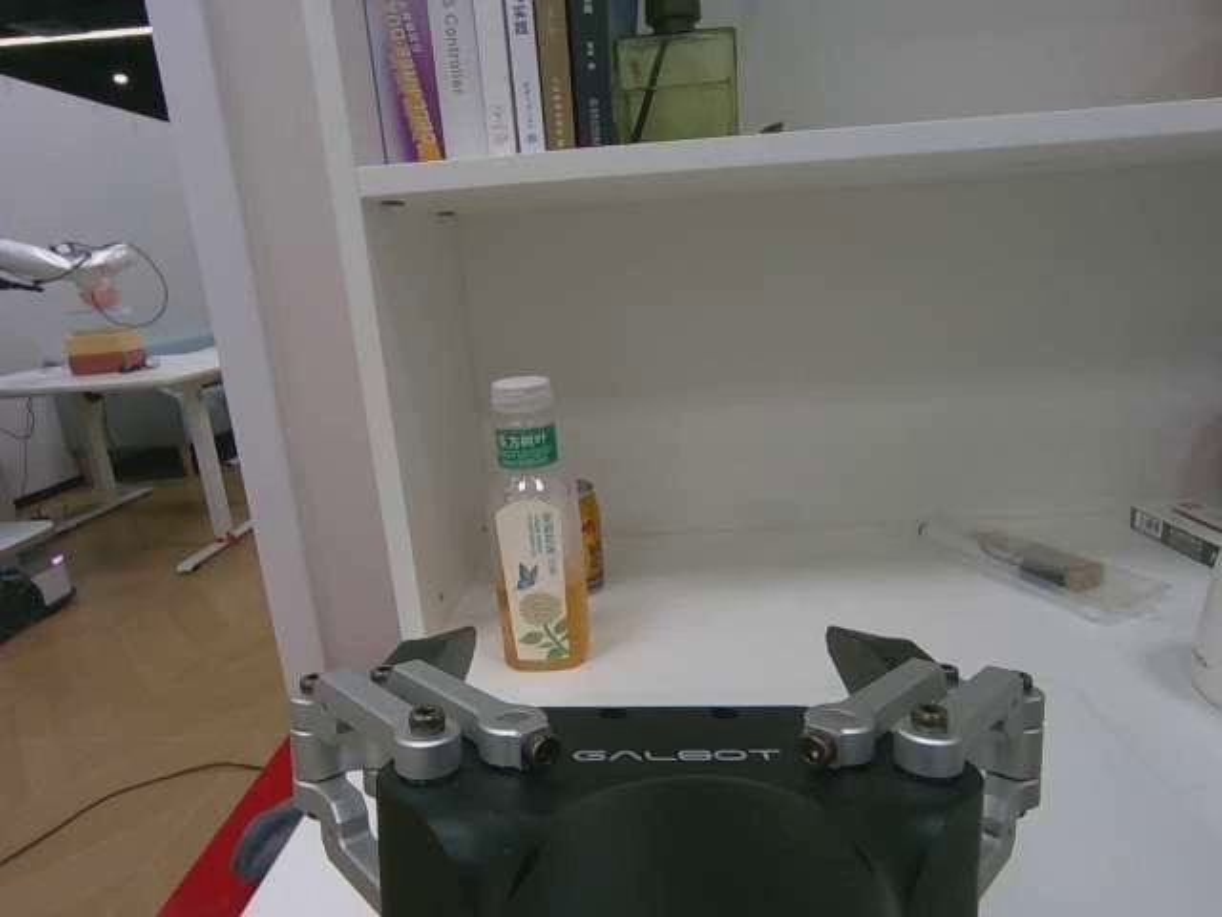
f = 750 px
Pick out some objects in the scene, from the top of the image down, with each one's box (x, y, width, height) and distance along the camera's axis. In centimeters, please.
green glass bottle: [615, 0, 124, 143], 54.9 cm
book: [535, 0, 42, 149], 48.9 cm
book: [365, 0, 78, 162], 49.9 cm
book: [428, 0, 61, 159], 50.2 cm
book: [504, 0, 42, 153], 49.7 cm
book: [474, 0, 43, 157], 49.2 cm
book: [567, 0, 71, 147], 48.7 cm
brown cardboard box: [65, 329, 80, 45], 285.1 cm
plastic tea bottle: [491, 376, 97, 295], 50.4 cm
orange can: [577, 480, 26, 112], 62.7 cm
book: [1130, 504, 92, 63], 66.0 cm
clear plastic packet: [916, 518, 254, 107], 56.5 cm

